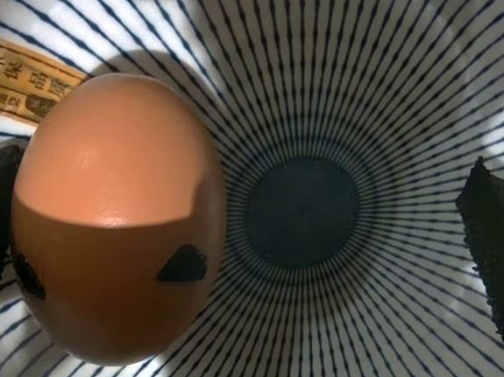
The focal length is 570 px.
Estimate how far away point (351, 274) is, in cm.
15.6
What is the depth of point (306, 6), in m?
0.129
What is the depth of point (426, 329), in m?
0.164
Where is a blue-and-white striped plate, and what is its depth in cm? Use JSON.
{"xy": [397, 35], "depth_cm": 13.5}
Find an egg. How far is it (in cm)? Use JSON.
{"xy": [117, 207], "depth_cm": 9.5}
